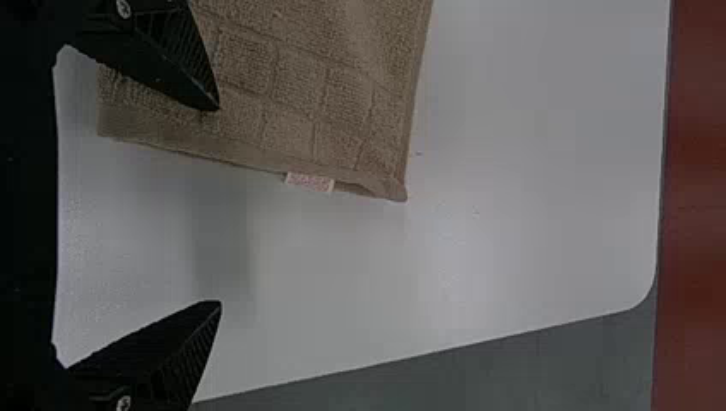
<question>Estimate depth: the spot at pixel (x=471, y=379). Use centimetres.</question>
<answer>around 132.8 centimetres</answer>
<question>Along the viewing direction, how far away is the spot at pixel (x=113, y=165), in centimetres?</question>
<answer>around 17.7 centimetres</answer>
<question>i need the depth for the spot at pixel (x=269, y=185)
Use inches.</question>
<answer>around 8.2 inches</answer>
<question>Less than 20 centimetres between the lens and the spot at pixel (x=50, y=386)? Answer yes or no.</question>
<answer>yes</answer>
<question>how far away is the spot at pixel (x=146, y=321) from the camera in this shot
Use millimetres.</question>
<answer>around 187 millimetres</answer>
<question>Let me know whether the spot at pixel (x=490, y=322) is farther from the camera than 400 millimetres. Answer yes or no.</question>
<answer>no</answer>
